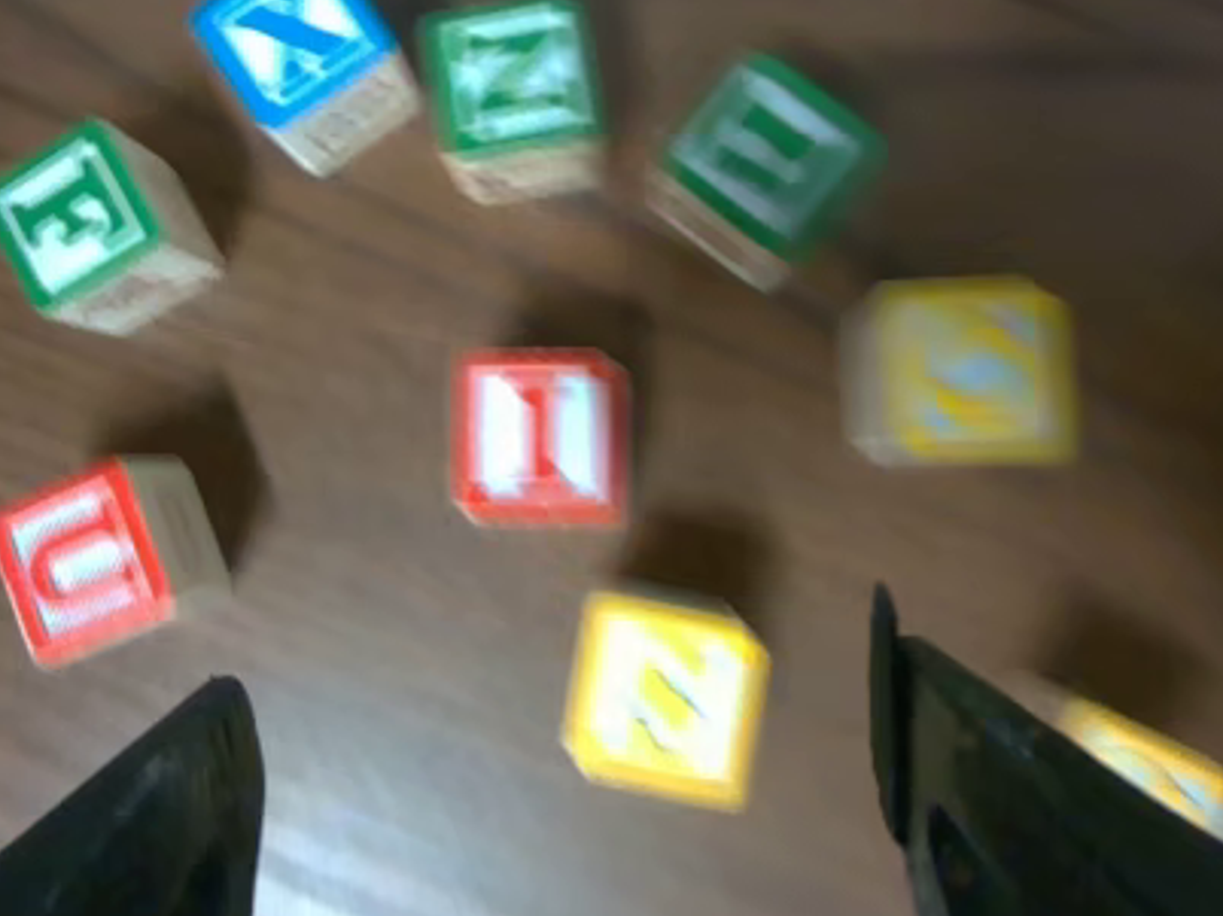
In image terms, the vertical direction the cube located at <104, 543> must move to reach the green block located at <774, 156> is up.
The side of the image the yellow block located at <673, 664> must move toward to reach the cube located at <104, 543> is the left.
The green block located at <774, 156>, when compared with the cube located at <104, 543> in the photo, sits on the right.
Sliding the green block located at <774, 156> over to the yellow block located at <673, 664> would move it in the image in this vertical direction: down.
